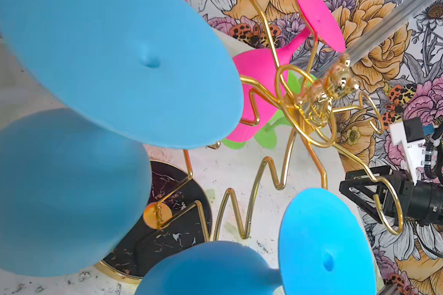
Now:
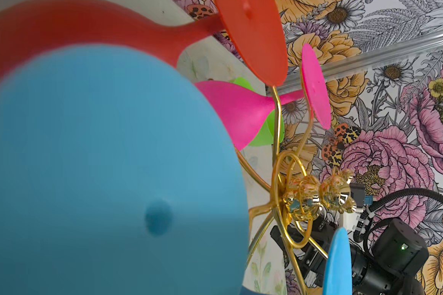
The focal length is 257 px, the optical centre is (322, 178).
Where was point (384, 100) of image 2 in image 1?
[434, 43]
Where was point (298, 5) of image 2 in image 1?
out of view
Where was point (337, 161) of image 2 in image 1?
hidden
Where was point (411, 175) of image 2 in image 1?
out of view
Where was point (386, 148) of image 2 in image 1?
out of view
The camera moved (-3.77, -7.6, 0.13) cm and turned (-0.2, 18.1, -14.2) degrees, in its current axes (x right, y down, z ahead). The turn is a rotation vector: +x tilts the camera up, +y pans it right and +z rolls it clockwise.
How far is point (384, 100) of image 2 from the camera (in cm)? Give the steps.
Match in image 1: (434, 43)
Lens distortion: small, but non-square pixels can throw off triangulation
Estimated depth ≈ 83.8 cm
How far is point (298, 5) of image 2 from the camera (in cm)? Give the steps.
Match in image 1: out of view, so can't triangulate
Estimated depth ≈ 60.6 cm
